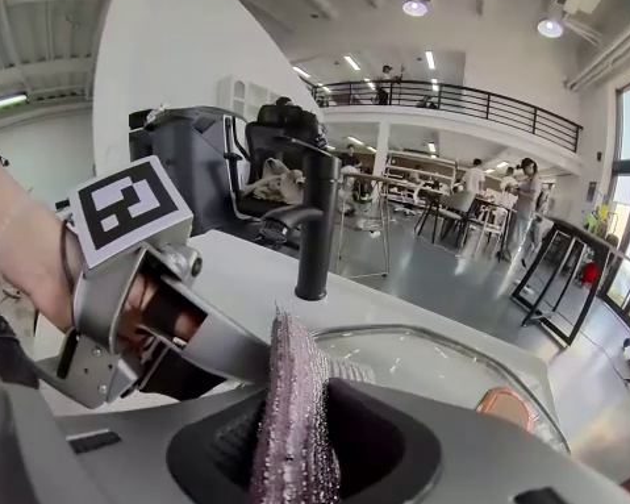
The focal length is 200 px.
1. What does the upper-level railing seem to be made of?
Black metal
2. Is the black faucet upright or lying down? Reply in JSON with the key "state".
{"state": "upright"}
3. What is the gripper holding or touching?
It seems to be holding a sparkly, pinkish-purple piece of material.
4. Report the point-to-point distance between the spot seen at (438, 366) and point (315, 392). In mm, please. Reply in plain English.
The real-world distance between the spot seen at (438, 366) and point (315, 392) is approximately 165 millimetres.
